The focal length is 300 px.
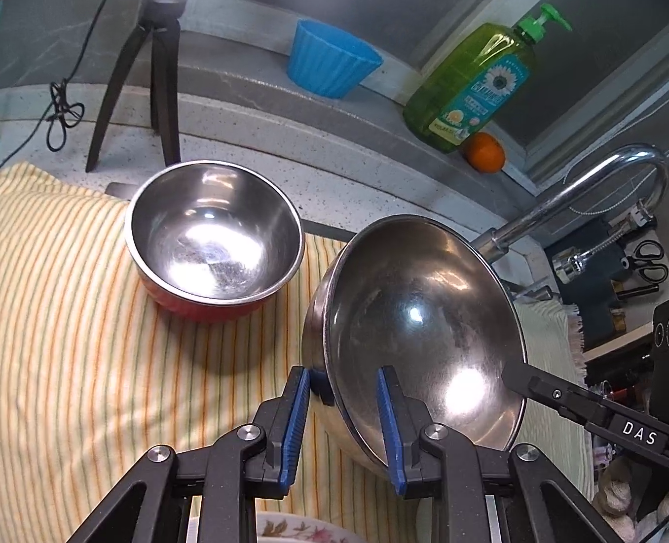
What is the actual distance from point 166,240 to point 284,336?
10.6 cm

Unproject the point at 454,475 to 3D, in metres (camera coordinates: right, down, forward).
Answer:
(0.028, 0.047, 0.055)

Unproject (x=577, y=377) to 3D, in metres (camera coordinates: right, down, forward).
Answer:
(0.453, 0.187, 0.406)

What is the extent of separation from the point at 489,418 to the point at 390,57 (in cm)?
45.4

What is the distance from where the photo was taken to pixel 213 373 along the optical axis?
173 mm

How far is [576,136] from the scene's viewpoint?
46.9 cm

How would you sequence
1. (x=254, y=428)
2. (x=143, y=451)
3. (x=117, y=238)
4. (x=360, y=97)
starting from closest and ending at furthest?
(x=254, y=428), (x=143, y=451), (x=117, y=238), (x=360, y=97)

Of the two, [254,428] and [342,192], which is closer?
[254,428]

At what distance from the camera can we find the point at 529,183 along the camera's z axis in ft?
1.835

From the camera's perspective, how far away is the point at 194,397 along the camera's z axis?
0.519 ft

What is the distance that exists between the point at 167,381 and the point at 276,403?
0.345 feet

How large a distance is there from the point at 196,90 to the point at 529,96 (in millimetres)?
570

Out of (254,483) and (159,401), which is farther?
(159,401)

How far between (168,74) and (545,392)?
332 mm

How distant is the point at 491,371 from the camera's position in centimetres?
17.2

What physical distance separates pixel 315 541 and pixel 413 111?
0.466 metres

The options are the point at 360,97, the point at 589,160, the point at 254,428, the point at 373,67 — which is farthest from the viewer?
the point at 589,160

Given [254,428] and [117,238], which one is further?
[117,238]

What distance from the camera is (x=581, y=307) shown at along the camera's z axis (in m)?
0.474

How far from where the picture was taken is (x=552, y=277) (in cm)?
52.3

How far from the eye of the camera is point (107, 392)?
132 millimetres

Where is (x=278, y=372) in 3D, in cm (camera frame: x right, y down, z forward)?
(-3.8, 6.7, 19.5)

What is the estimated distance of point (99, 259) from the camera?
0.551ft
